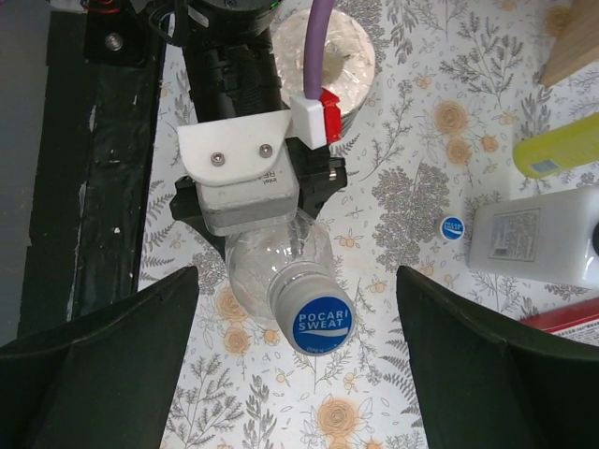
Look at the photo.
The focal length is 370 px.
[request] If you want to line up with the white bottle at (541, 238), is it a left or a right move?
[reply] Right
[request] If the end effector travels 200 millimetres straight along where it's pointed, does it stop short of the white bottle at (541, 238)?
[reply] Nope
